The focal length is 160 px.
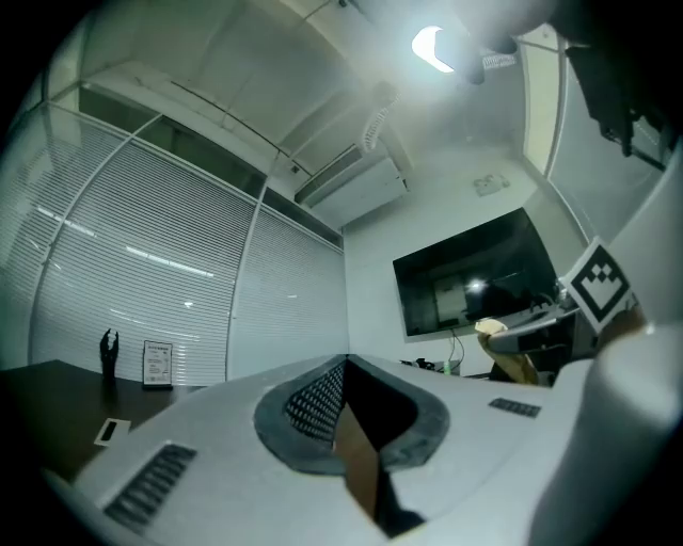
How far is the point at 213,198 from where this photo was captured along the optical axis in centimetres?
99.3

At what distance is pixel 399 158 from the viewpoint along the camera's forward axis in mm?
1848

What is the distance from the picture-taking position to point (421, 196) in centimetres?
183.9

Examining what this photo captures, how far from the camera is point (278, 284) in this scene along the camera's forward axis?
1315mm

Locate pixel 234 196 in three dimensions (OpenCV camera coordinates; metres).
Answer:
(-0.946, -0.664, 1.148)

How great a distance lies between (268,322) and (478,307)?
1582 millimetres

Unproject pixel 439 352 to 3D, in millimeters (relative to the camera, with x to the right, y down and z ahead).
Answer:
(821, 685, 1203)

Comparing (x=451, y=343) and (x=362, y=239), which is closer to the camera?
(x=451, y=343)

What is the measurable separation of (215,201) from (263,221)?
447 mm

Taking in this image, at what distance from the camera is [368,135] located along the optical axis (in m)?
1.105

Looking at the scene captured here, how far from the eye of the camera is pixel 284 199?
5.401 feet

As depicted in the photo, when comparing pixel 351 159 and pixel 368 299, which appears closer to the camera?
pixel 351 159

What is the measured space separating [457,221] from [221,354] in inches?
93.04

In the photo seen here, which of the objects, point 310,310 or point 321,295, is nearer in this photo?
point 310,310

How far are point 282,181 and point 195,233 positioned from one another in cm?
118.5

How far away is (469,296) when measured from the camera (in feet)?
3.385

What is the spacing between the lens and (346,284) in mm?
2102

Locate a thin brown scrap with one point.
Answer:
(358,460)
